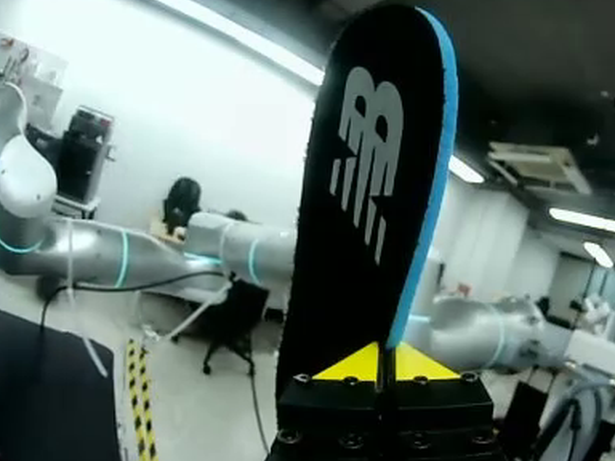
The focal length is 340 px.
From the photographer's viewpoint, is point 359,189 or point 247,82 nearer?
point 359,189

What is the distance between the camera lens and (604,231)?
3787 millimetres

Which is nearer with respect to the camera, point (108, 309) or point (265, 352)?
point (108, 309)

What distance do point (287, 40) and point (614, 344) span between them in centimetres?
315.0

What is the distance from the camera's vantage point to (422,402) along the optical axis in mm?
78

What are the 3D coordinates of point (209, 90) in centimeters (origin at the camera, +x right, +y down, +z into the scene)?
(-96.9, -125.4, 286.2)

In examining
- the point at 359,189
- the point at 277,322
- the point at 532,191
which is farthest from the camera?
the point at 532,191

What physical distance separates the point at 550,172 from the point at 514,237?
72.31 inches

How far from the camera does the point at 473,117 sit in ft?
11.985

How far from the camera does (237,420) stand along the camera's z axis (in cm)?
176.6

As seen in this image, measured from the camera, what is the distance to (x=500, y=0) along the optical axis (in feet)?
5.759

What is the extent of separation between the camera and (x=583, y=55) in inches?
67.22

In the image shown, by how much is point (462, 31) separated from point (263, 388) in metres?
3.314

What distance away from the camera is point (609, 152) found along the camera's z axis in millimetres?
2559

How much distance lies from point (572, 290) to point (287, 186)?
212.09 inches

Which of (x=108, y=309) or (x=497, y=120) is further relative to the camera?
(x=497, y=120)

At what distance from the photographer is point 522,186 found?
3776 millimetres

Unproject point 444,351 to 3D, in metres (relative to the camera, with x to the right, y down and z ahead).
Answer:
(0.169, 0.159, 0.390)

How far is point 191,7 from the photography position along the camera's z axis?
225.4cm

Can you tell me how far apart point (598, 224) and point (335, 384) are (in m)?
4.988

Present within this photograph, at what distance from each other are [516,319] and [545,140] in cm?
355.9

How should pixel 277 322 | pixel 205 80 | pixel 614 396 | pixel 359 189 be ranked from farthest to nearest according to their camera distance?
pixel 277 322 > pixel 205 80 > pixel 614 396 > pixel 359 189

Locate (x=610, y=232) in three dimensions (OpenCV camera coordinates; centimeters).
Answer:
(459.0, 9.4, 364.6)
